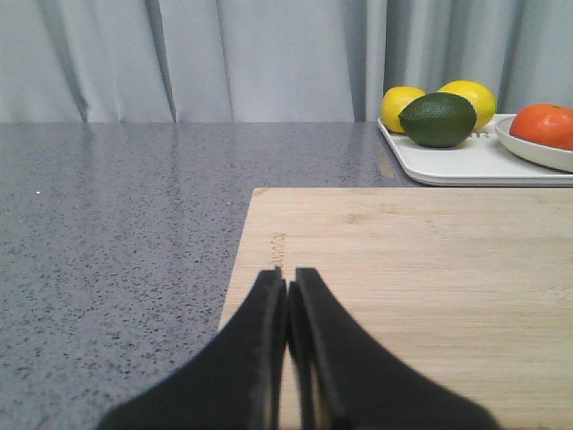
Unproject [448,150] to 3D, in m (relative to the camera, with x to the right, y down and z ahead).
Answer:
(0.191, -0.054, 0.524)

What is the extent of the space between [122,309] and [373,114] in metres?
0.522

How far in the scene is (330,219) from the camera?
32.1cm

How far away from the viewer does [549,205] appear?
340mm

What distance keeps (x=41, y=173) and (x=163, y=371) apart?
13.59 inches

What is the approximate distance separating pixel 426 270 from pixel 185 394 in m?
0.217

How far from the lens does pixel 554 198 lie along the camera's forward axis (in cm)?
35.3

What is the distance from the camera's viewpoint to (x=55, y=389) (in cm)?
19.9

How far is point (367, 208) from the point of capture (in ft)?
1.114

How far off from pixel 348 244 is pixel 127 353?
144 millimetres

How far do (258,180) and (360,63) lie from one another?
31.0cm

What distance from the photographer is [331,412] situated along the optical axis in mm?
60

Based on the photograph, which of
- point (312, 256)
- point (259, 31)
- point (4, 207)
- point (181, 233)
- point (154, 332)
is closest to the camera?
point (154, 332)

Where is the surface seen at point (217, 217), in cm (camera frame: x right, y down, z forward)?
(-5.8, 1.8, 36.4)

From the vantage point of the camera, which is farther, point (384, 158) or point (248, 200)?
point (384, 158)

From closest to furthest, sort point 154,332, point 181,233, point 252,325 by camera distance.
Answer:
point 252,325, point 154,332, point 181,233

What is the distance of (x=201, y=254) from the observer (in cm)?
30.8

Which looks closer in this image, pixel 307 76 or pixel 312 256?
pixel 312 256

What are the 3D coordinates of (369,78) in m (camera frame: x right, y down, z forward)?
(0.123, -0.175, 0.661)

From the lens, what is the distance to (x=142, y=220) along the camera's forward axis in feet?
1.176

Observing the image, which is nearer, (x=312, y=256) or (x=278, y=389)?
(x=278, y=389)

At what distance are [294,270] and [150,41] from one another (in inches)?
19.15

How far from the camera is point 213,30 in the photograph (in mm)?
616
